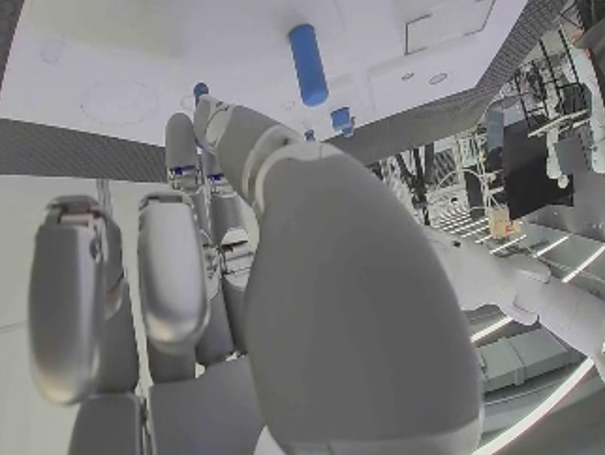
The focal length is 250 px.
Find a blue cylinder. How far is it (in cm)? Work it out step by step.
Position in the image: (310, 76)
Edges: (300, 25), (317, 104)
Size in pixels = √((317 − 300)² + (104 − 25)²) = 81 px
Real size ≈ 4.5 cm
Depth = focal length × real size ÷ size in pixels = 250 × 4.5 ÷ 81 = 13.9 cm
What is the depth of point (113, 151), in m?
0.257
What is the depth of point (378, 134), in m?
0.442
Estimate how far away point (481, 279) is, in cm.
34.9
